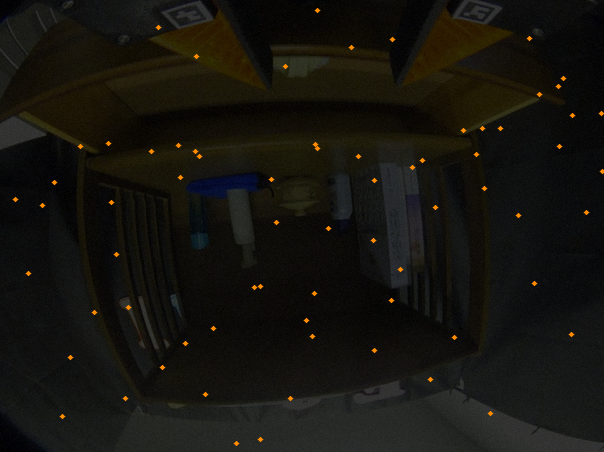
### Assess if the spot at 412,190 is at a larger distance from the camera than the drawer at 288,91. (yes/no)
yes

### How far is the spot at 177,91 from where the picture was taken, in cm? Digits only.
30.0

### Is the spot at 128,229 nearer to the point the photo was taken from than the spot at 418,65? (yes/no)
no

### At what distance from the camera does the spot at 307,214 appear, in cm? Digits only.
61.6

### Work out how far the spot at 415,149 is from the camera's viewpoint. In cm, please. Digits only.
33.2

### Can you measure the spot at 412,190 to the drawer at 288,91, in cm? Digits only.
28.5

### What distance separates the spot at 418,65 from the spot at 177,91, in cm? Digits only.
30.9

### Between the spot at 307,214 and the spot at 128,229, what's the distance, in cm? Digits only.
36.8

